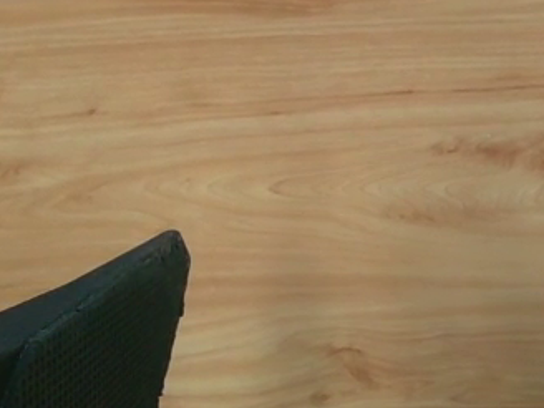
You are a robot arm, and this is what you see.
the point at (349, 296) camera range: 329 millimetres
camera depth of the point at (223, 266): 345 millimetres
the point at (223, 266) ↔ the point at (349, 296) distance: 61 millimetres
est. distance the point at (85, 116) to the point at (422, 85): 183 millimetres
